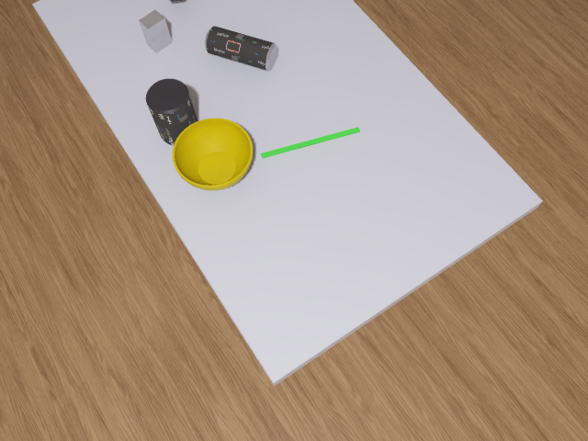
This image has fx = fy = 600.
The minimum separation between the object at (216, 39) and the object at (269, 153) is 0.168m.
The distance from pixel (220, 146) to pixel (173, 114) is 0.115m.
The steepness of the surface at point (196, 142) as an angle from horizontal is 56°.
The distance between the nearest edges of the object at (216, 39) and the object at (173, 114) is 0.134m.
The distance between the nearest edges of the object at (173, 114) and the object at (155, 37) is 0.154m.
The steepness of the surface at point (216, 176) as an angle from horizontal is 0°.
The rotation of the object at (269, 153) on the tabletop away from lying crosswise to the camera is 17°.
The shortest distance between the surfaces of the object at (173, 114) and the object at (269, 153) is 0.126m.
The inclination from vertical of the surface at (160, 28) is 0°.
